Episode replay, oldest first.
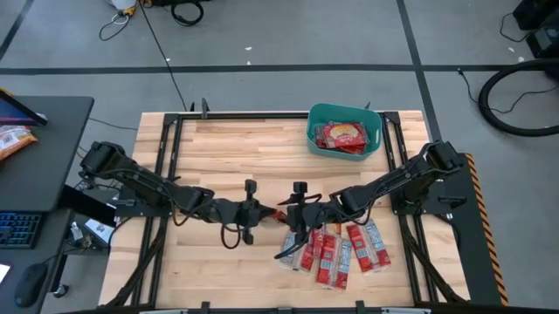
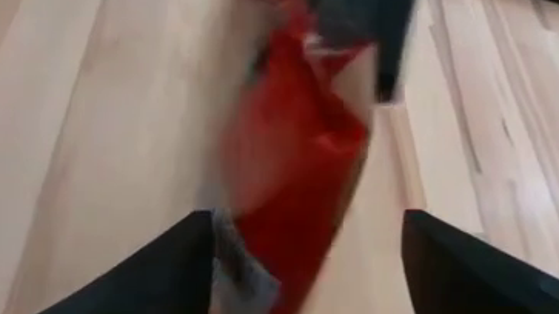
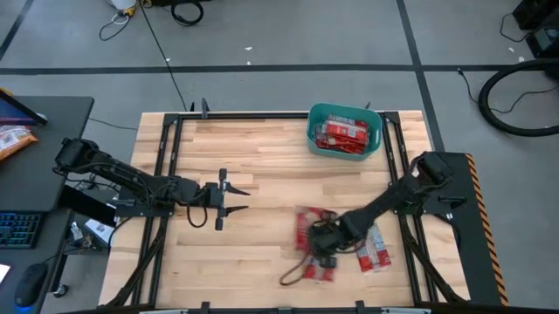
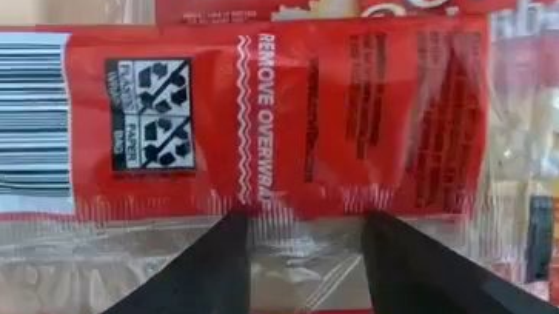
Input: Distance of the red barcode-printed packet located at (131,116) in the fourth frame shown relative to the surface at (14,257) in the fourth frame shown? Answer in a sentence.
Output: As the crow flies, the surface at (14,257) in the fourth frame shown to the red barcode-printed packet located at (131,116) in the fourth frame shown is 0.039 m.
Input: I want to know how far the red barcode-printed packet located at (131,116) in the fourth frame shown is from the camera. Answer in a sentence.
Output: From the lens, the red barcode-printed packet located at (131,116) in the fourth frame shown is about 0.098 m away.
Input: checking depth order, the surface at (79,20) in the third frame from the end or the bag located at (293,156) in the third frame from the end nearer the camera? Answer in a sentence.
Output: The surface at (79,20) in the third frame from the end and the bag located at (293,156) in the third frame from the end differ in depth, and the closer of them is the bag located at (293,156) in the third frame from the end.
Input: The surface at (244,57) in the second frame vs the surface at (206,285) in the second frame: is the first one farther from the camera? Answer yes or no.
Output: Yes.
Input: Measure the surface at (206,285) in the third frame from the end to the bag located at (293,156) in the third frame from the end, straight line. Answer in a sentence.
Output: Measured in 3D, the distance from the surface at (206,285) in the third frame from the end to the bag located at (293,156) in the third frame from the end is 0.033 m.
